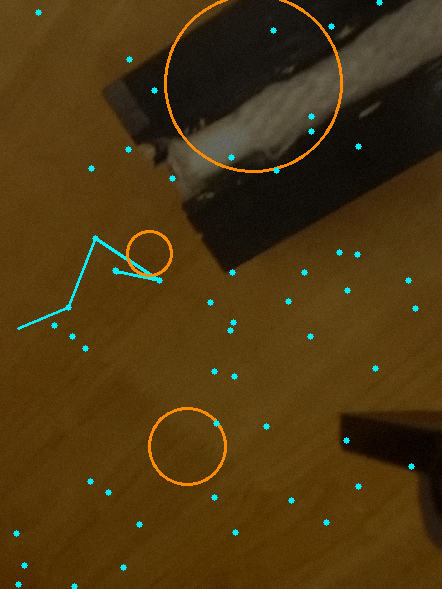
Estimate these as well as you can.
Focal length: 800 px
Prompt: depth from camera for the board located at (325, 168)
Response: Roughly 25 cm.

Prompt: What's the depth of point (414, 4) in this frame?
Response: Roughly 23 cm.

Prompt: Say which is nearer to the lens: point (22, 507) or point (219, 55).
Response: Point (219, 55).

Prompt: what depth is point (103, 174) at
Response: Roughly 32 cm.

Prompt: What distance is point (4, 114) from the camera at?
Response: Roughly 32 cm.

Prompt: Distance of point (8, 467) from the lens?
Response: Roughly 38 cm.

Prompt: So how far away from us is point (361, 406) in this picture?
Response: Roughly 34 cm.

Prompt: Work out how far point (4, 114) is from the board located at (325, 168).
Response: Roughly 14 cm.

